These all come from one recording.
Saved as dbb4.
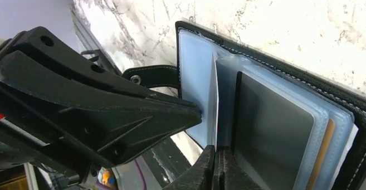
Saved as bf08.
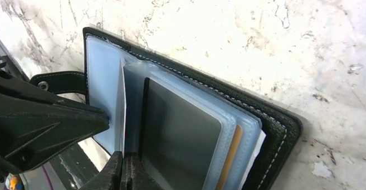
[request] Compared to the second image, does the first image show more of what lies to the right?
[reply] no
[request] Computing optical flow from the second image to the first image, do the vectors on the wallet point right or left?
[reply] right
